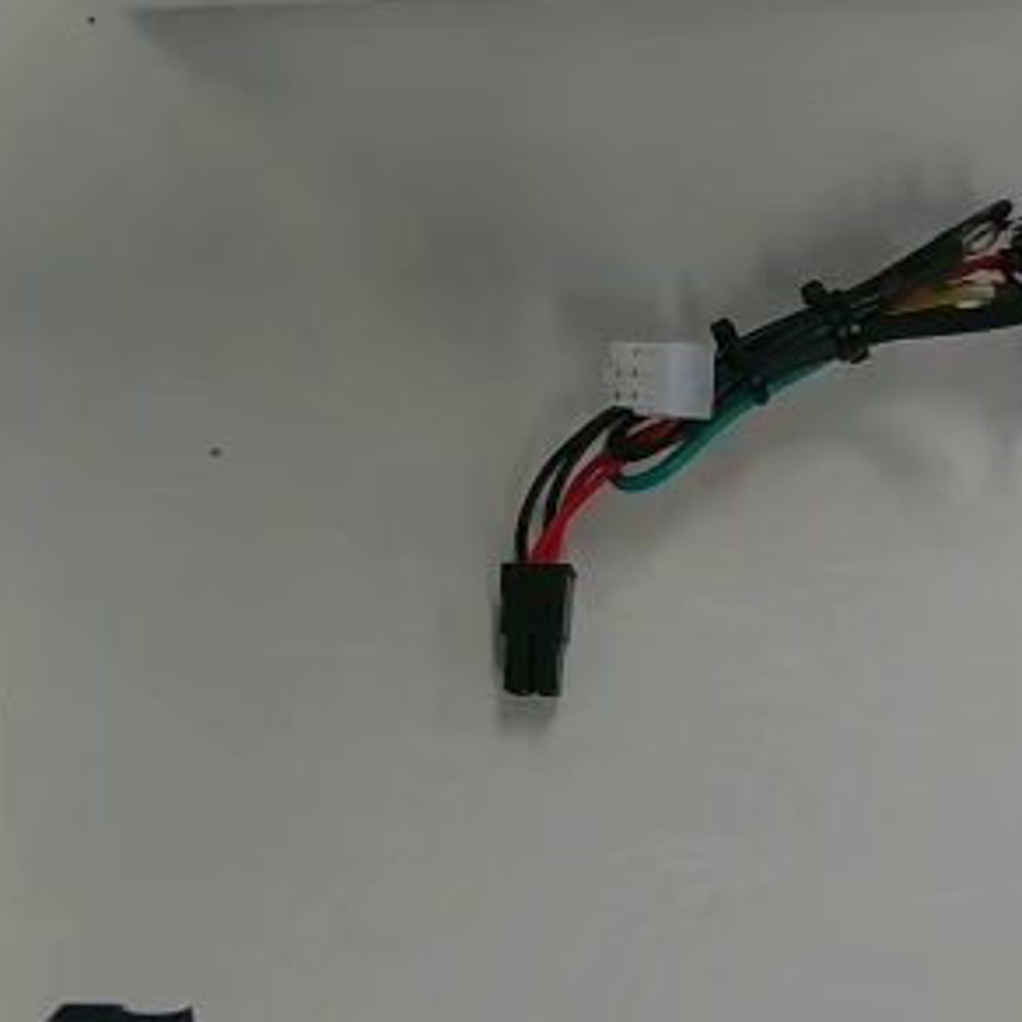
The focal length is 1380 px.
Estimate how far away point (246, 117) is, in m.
0.316
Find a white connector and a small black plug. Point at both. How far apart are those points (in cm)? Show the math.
White connector: pixel (638, 376), depth ≈ 26.0 cm
Small black plug: pixel (533, 617), depth ≈ 27.2 cm
Gap in the image plane ≈ 5.2 cm
Depth gap = 27.2 − 26.0 = 1.2 cm
Straight-line distance = √(gap in the image plane² + depth gap²) = √(5.2² + 1.2²) = 5.3 cm
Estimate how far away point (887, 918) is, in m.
0.267
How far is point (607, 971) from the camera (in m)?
0.262
